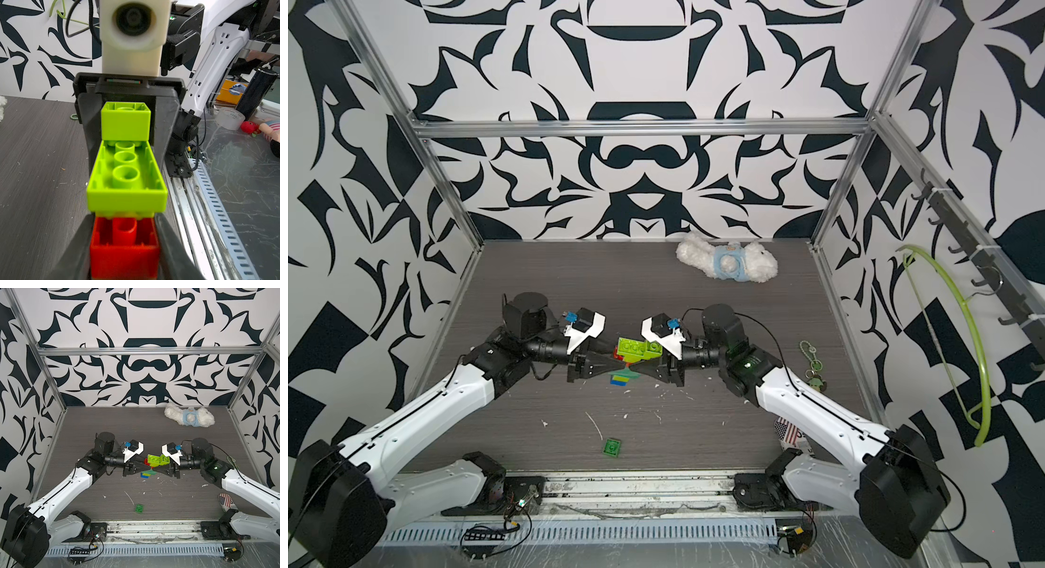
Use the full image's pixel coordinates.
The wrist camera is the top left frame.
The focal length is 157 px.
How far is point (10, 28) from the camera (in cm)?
59.0
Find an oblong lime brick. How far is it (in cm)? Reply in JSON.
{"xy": [126, 184], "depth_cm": 6.8}
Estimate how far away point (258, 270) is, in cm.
29.3
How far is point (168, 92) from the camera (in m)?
0.129
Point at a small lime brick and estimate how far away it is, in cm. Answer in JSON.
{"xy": [125, 121], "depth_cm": 9.0}
